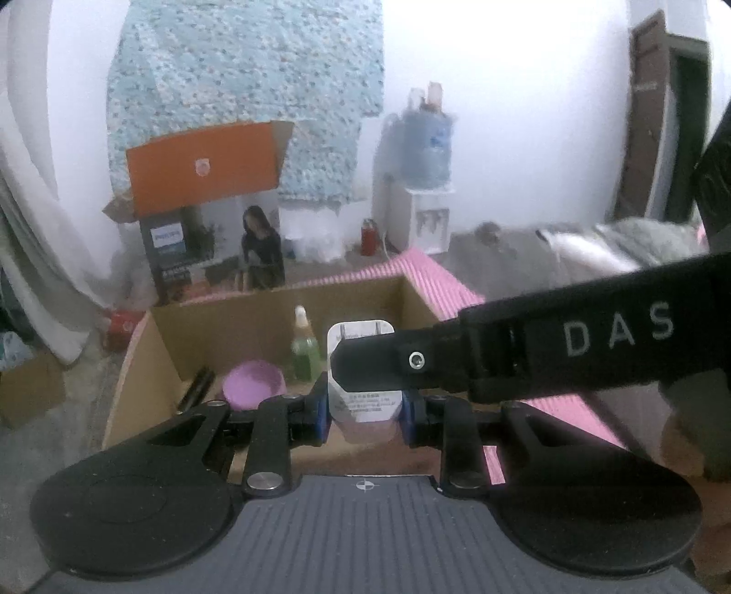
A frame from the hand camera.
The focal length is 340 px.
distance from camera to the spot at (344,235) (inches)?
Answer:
69.9 in
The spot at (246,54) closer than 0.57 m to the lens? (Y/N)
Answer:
N
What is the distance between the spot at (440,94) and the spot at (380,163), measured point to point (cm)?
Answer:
47.3 cm
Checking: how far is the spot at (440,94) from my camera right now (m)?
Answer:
1.358 m
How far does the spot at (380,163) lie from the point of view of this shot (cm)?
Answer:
165.3 cm
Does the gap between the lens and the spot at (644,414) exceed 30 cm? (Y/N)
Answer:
Y
